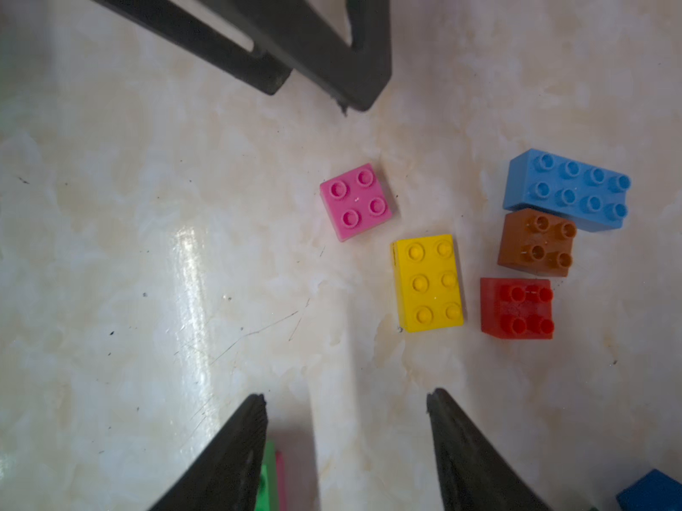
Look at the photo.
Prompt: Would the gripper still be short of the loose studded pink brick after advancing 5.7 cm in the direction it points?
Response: Yes.

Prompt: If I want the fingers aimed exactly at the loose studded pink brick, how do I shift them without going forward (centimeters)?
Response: Right: 0.2 cm, up: 3.8 cm.

